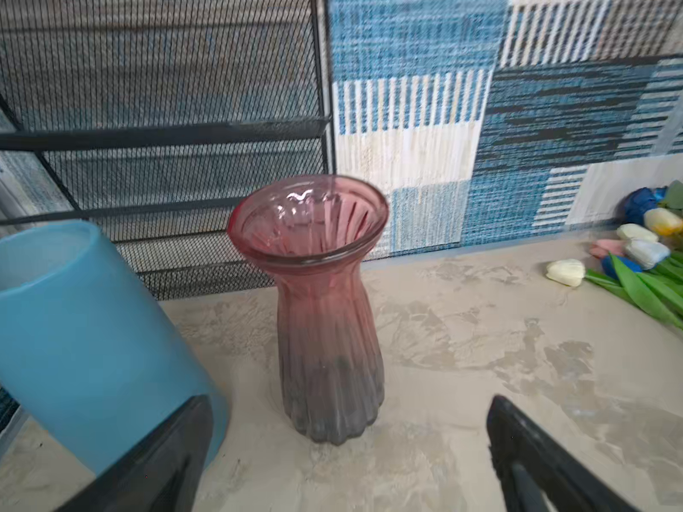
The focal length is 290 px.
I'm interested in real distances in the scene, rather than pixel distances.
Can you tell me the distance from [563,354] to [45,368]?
17.87 inches

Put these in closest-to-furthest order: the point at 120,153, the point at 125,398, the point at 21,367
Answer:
the point at 21,367 < the point at 125,398 < the point at 120,153

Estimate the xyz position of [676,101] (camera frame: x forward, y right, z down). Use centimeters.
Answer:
(42.8, 51.9, -22.3)

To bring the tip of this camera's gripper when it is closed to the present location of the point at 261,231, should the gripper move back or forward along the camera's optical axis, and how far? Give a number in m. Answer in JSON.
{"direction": "forward", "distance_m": 0.094}

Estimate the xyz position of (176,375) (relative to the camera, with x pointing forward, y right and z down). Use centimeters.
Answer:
(22.4, -12.6, 8.5)

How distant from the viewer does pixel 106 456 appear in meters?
0.203

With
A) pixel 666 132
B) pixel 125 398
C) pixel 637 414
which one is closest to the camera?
pixel 125 398

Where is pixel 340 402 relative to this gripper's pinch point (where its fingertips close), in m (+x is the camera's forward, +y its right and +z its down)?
(0.146, -0.002, 0.065)

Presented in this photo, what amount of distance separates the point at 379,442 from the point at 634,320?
35.8cm

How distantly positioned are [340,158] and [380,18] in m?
0.157

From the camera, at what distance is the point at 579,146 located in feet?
1.473

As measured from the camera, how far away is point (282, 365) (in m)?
0.246

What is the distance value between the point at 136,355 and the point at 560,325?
44.6 centimetres

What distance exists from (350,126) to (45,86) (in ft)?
1.089

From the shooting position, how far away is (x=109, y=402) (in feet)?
0.608

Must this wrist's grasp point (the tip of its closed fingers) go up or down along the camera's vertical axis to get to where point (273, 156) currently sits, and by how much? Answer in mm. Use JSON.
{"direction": "up", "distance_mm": 173}

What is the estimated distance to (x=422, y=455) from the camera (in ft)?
0.880

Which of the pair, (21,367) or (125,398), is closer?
(21,367)

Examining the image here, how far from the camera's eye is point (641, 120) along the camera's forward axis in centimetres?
43.9

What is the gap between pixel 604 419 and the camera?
28.0 centimetres

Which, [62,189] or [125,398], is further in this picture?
[62,189]

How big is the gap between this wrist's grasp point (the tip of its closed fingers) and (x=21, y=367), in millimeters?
177

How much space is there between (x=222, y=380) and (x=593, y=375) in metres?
0.412

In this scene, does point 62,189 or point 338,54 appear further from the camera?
point 62,189

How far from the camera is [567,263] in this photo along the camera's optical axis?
1.318 ft

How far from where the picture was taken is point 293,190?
8.33 inches

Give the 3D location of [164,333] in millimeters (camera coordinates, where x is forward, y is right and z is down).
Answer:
(217, -131, 53)
